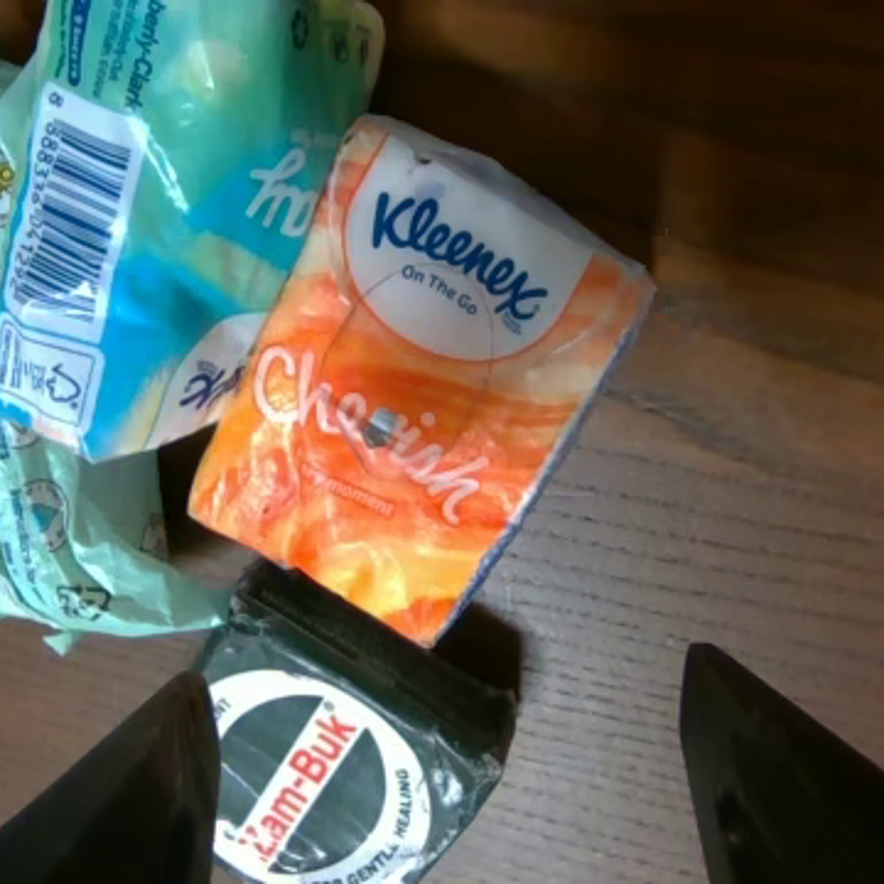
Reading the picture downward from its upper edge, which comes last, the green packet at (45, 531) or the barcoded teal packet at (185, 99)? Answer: the green packet
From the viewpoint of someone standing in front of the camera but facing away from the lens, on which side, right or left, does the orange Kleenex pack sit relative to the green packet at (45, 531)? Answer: right
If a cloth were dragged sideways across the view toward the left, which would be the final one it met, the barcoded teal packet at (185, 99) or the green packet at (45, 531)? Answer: the green packet
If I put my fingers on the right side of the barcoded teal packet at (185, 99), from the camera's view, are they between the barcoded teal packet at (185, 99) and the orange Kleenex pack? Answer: yes
